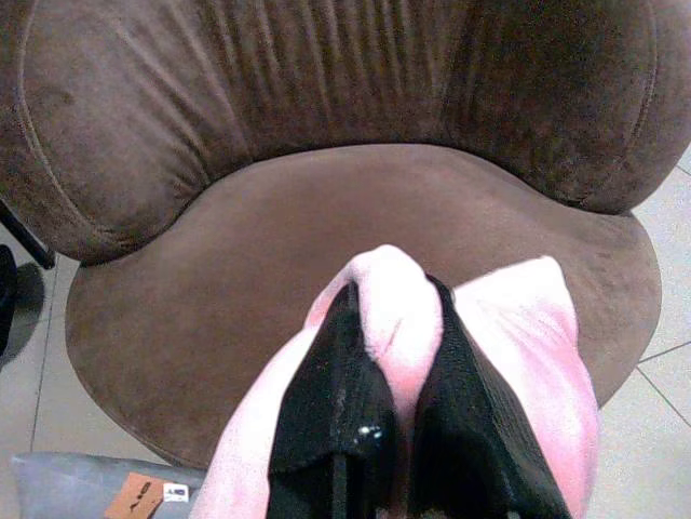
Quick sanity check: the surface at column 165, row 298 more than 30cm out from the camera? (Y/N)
Y
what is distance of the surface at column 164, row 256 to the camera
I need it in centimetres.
about 59cm
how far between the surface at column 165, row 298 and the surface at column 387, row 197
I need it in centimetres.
about 32cm
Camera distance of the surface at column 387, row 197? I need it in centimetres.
about 63cm
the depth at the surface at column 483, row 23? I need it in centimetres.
about 61cm
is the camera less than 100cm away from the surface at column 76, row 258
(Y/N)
Y
